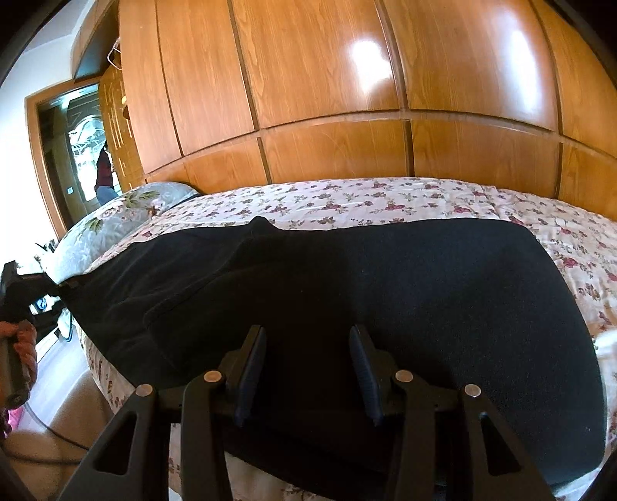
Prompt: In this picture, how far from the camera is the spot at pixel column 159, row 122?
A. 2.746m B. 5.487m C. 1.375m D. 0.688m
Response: D.

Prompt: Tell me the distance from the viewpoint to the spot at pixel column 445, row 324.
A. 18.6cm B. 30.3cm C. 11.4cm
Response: C.

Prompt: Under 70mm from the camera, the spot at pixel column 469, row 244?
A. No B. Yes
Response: A.

